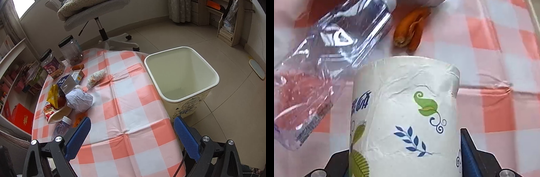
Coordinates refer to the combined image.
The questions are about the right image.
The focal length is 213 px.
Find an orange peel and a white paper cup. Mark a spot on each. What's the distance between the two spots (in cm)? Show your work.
Orange peel: pixel (411, 27), depth ≈ 23.7 cm
White paper cup: pixel (407, 164), depth ≈ 7.6 cm
Difference across the image ≈ 9.5 cm
Depth difference = 23.7 − 7.6 = 16.1 cm
Straight-line distance = √(difference across the image² + depth difference²) = √(9.5² + 16.1²) = 18.7 cm
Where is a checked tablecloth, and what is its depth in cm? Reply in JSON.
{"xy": [486, 47], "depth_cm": 28.3}
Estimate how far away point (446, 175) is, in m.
0.080
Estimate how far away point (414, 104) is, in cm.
9.0
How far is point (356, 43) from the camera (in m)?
0.180
